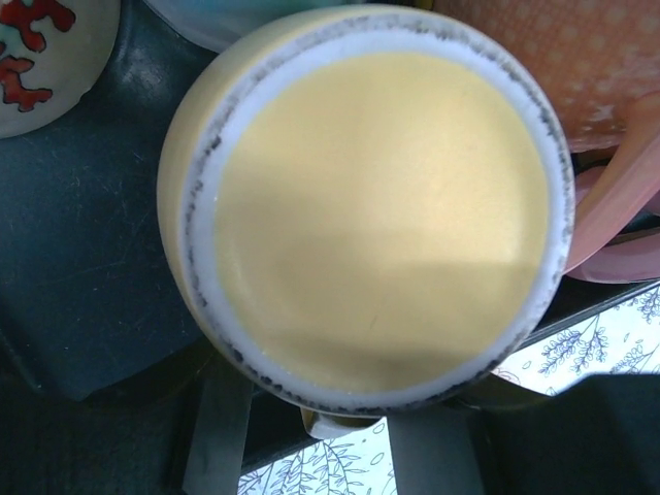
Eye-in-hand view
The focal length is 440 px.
The yellow mug at (372, 207) is at a depth of seven centimetres.
The camera sees the spot at (402, 292) at a depth of seven centimetres.
The spot at (192, 212) has a depth from the camera of six centimetres.
The distance from the camera to the spot at (213, 293) is seven centimetres.
Of the spot at (421, 444) and the spot at (5, 438), the one in front from the camera's view is the spot at (5, 438).
In camera coordinates, the spot at (426, 447) has a depth of seven centimetres.
The estimated distance from the spot at (402, 292) to the spot at (192, 212) is three centimetres.
In this image, the depth of the spot at (279, 58) is roughly six centimetres.
